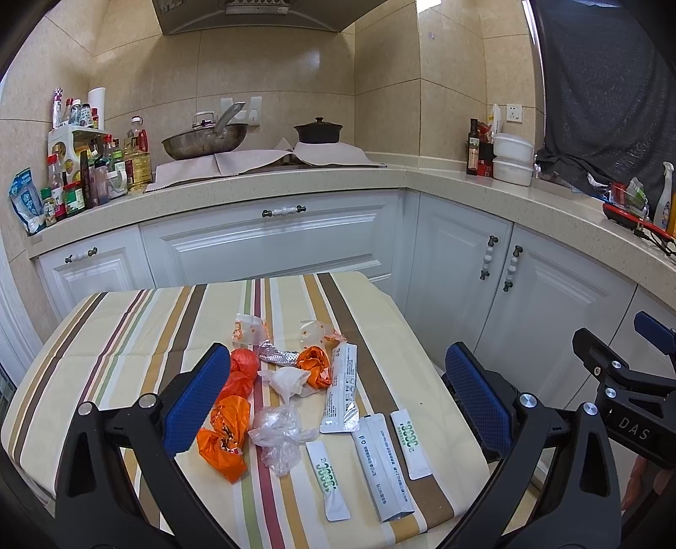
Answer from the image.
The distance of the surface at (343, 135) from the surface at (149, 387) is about 131.0 centimetres.
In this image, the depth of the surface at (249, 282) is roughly 55.8 centimetres.
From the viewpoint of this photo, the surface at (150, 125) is 77.5 centimetres away.
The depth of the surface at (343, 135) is 120.9 centimetres.
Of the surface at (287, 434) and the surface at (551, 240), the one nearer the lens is the surface at (287, 434).
